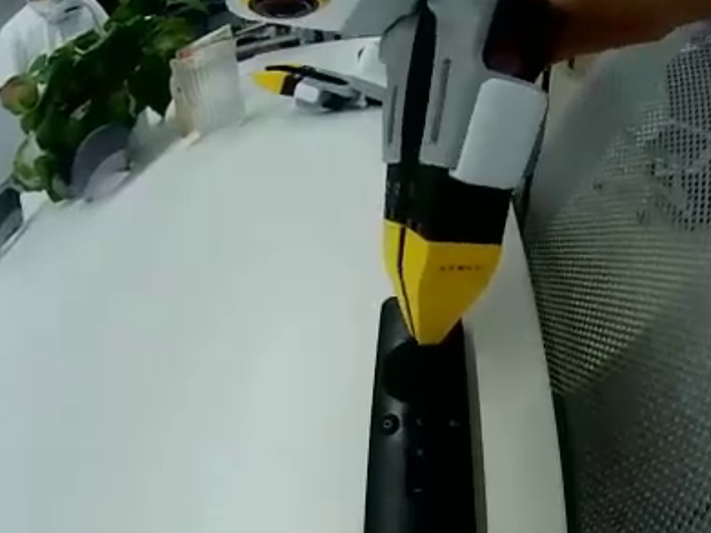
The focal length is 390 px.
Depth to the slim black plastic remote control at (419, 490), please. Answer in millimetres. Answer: 105 mm
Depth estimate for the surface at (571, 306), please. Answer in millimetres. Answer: 162 mm
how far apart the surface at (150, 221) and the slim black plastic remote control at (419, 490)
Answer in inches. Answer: 13 in
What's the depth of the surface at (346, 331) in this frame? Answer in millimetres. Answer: 184 mm
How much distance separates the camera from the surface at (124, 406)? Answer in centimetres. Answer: 17 cm
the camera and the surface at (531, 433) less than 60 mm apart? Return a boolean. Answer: False
